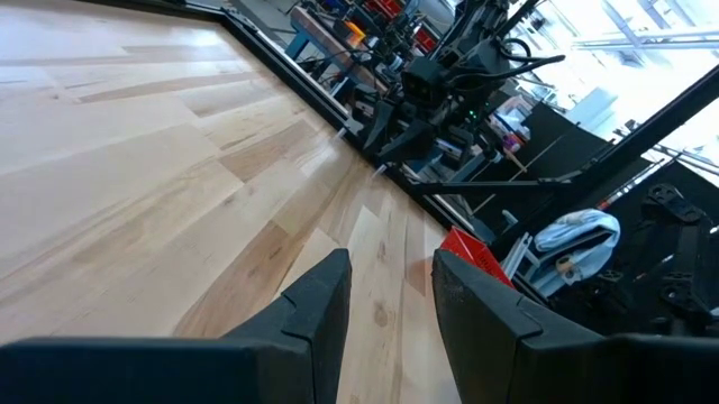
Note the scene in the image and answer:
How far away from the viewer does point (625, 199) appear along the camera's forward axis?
2370 millimetres

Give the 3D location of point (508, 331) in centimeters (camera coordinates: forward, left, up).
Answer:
(6.2, -2.5, -2.2)

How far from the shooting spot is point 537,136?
12.320 feet

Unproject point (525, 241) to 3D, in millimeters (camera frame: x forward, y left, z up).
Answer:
(759, -342, -76)

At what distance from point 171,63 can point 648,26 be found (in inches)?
223.20

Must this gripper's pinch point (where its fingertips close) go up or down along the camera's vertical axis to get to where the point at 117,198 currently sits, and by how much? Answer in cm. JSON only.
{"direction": "up", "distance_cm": 2.4}

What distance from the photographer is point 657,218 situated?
2.502 feet

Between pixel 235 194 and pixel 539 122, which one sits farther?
pixel 539 122

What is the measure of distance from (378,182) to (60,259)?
0.523 metres

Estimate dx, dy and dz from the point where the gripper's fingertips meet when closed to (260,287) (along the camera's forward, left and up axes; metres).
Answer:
(0.185, 0.093, -0.048)

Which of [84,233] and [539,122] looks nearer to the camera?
[84,233]

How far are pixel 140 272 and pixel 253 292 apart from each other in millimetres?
82

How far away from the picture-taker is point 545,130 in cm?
374.2

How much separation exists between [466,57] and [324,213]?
0.280m

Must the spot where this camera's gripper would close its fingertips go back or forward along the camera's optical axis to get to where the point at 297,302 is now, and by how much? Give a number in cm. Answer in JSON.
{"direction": "back", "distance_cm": 3.9}

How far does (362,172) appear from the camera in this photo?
2.167 feet

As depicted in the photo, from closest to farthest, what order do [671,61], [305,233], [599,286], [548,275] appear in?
[305,233], [599,286], [548,275], [671,61]

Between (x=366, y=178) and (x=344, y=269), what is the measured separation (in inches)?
22.26

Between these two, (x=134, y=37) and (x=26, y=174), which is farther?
(x=134, y=37)

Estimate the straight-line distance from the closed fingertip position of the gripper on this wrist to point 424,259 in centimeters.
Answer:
47.7

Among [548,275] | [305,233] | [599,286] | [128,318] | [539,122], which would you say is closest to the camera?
[128,318]

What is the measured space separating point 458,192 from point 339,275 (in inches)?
27.39

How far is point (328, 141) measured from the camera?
647 millimetres

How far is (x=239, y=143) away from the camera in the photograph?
1.410 ft

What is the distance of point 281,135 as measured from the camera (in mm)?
527

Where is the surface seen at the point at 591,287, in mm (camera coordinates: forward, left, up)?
(810, -516, -185)

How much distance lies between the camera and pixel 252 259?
1.019ft
